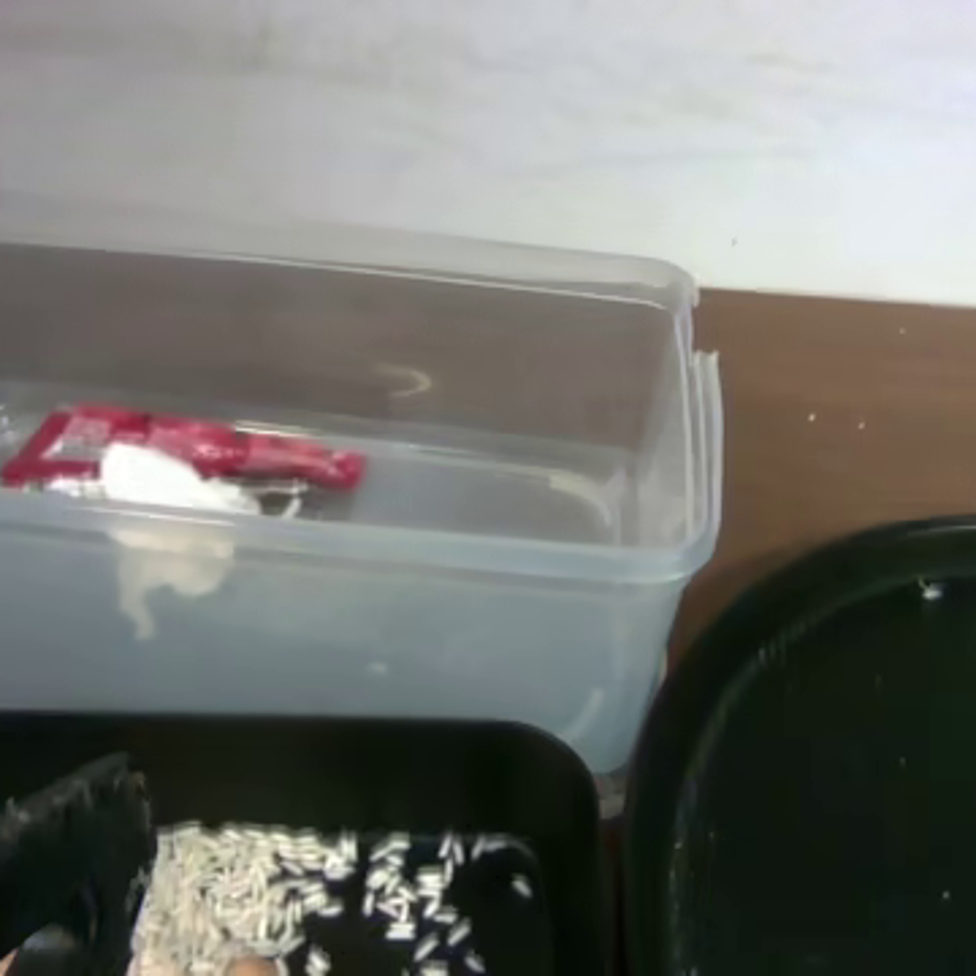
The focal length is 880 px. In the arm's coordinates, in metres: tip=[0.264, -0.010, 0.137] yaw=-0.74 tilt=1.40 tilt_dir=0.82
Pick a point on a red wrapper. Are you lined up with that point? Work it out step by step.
Red wrapper: pixel (231, 451)
Spot straight below the gripper: below the image
Gap right in the image ≈ -0.141 m
Gap up in the image ≈ 0.260 m
Image right, in the arm's axes = (cos(yaw), sin(yaw)) = (cos(-0.74), sin(-0.74)) = (0.738, -0.674)
Image up, in the arm's axes = (-sin(yaw), cos(yaw)) = (0.674, 0.738)
Move = gap right × image right + gap up × image up = -0.141 × (0.738, -0.674) + 0.260 × (0.674, 0.738) = (0.071, 0.287) m
Target = tip + move = (0.264, -0.010) + (0.071, 0.287) = (0.335, 0.277) m
Length of the move = √(0.071² + 0.287²) = 0.296 m
Lined up (within 0.02 m)? 0.296 ≥ 0.02, so no
